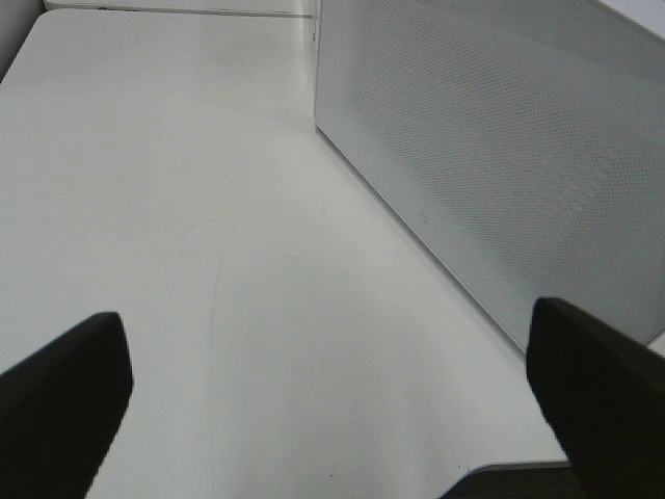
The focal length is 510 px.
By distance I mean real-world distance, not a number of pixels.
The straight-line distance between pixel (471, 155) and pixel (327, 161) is 19.4 cm.
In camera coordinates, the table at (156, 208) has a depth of 46.6 cm.
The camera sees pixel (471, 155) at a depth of 35.7 cm.
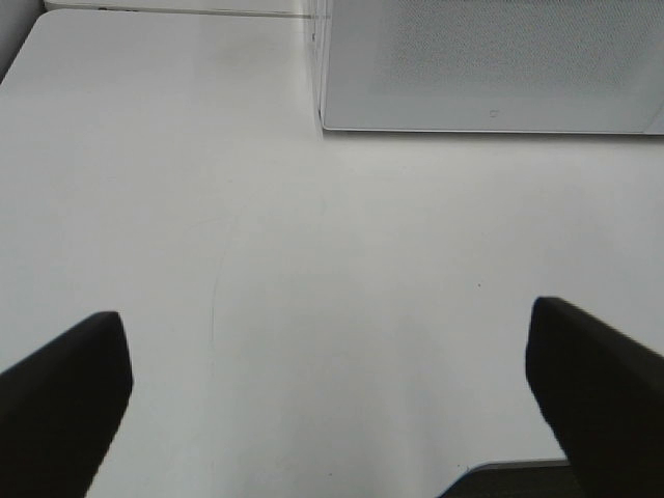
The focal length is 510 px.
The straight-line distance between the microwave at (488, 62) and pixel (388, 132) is 12.2 cm.
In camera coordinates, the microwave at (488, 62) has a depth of 48.5 cm.
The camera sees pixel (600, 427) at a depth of 9.5 cm.
